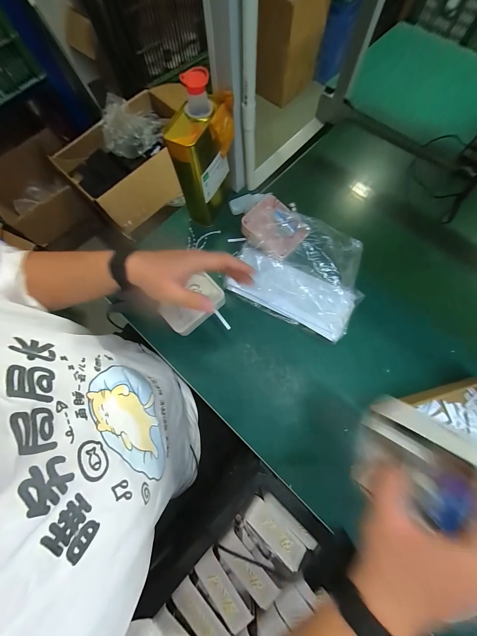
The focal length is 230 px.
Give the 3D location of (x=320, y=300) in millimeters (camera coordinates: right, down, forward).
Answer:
(160, -34, 440)

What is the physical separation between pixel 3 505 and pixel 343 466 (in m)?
0.452

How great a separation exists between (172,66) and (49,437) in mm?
1783

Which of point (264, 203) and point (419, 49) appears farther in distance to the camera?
point (419, 49)

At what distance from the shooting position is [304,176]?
83.6 cm

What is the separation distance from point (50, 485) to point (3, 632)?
75 mm

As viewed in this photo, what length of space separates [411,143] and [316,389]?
2.226 ft

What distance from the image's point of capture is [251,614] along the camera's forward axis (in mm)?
377

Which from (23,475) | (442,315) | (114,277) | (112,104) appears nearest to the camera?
(23,475)

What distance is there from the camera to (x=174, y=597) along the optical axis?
1.251 feet

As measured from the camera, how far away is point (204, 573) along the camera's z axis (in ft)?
1.285

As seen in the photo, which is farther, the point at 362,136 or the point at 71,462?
the point at 362,136

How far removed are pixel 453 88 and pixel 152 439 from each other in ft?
3.998

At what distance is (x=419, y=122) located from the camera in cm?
75.3

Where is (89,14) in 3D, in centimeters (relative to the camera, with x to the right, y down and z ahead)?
(-79.8, -162.5, 121.2)

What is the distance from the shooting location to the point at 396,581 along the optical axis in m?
0.215

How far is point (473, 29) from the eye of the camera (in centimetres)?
144.0

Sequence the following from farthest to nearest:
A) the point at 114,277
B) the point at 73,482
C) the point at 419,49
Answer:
1. the point at 419,49
2. the point at 114,277
3. the point at 73,482

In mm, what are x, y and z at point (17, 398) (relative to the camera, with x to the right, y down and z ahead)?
(-203, 74, 209)

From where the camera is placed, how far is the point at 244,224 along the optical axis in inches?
19.49

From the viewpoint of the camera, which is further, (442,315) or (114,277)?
(442,315)

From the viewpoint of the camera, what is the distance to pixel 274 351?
0.469 m

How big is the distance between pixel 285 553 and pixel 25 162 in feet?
6.436
